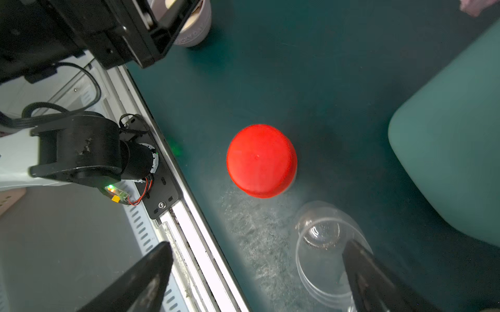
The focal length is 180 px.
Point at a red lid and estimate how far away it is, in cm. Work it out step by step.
Position in the image: (261, 160)
Edges: (240, 188), (283, 135)
Size in pixels = √((283 - 240)² + (188 - 135)²) = 68 px
True size ≈ 6.4 cm
Depth = focal length · true size / size in pixels = 180 · 6.4 / 68 = 16.9 cm
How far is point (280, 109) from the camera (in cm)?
31.1
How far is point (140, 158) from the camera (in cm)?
29.9
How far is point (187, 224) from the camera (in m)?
0.31
